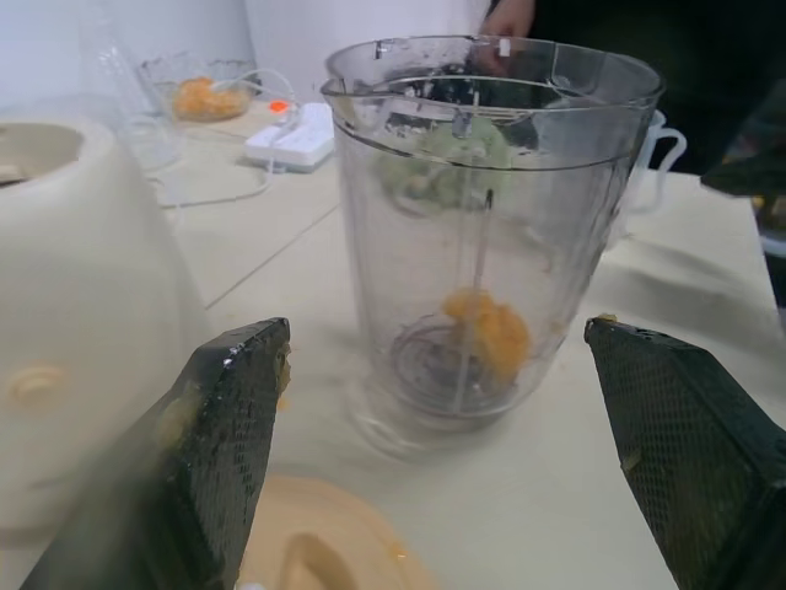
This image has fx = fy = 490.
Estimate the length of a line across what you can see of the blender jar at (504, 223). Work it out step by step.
Actual span ≈ 18.8 cm
Endpoints: (487, 37), (521, 400)
Span in pixels = √((521 - 487)² + (400 - 37)²) = 365 px
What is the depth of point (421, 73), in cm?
23.5
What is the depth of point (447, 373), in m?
0.23
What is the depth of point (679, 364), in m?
0.07
